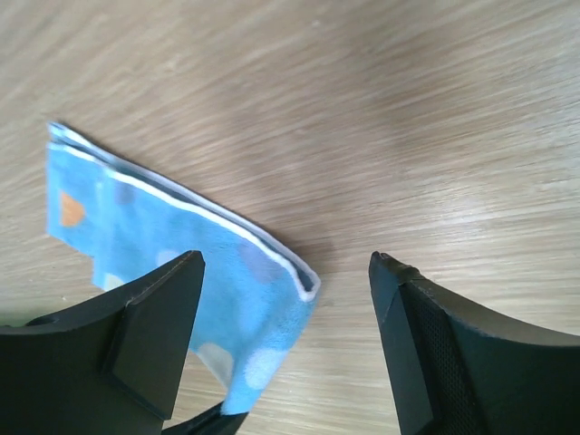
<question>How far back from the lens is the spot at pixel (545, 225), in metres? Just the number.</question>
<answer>0.177</answer>
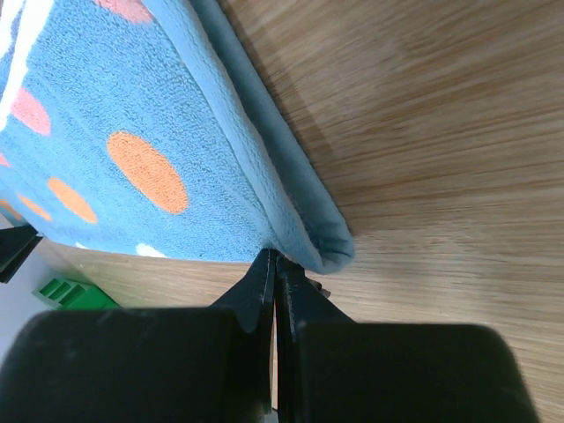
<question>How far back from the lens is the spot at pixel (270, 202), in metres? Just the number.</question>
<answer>0.113</answer>
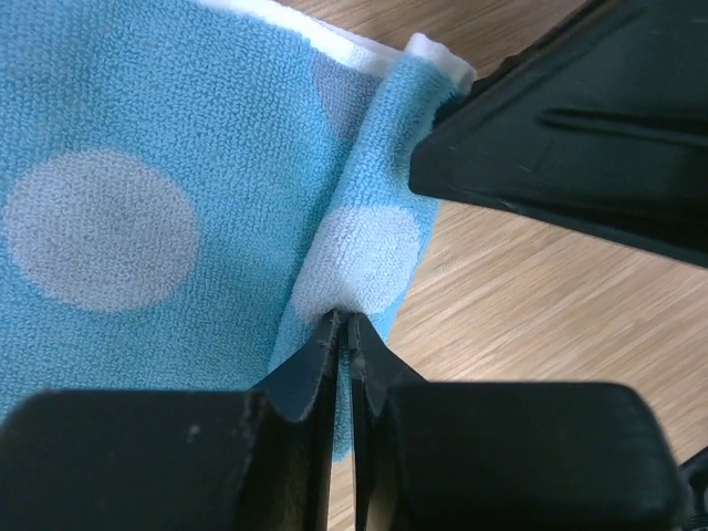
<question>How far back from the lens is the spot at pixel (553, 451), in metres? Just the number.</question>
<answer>0.031</answer>
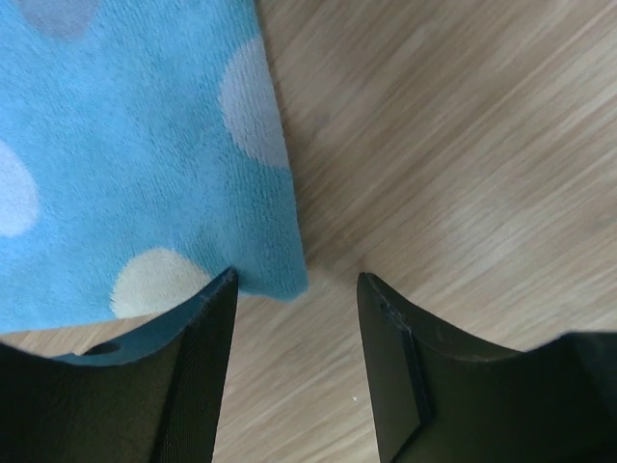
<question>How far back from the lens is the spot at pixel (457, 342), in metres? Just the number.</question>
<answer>0.078</answer>
